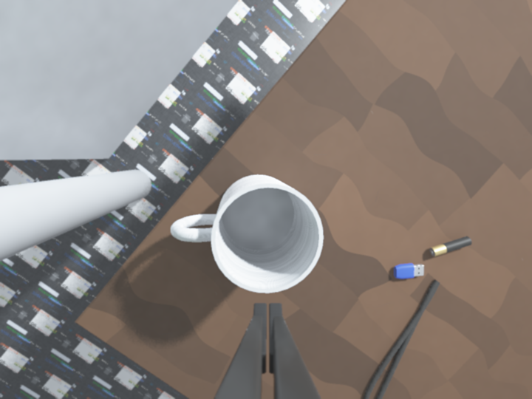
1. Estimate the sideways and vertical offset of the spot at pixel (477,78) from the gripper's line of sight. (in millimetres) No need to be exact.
Right: 222 mm / up: 102 mm.
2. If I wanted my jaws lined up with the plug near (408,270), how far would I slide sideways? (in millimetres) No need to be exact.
Right: 155 mm.
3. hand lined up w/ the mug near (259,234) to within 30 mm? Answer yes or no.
No.
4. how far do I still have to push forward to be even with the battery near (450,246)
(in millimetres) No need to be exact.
Roughly 193 mm.
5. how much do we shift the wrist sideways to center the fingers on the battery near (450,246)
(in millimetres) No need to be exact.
Right: 201 mm.
